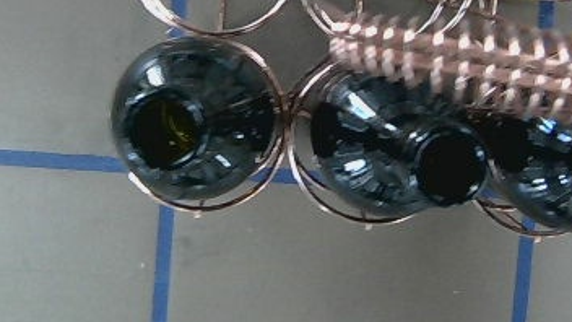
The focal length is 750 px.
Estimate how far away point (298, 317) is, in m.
0.493
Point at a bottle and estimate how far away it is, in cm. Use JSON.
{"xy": [197, 108], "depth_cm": 22.8}
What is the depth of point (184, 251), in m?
0.486
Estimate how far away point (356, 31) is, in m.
0.169
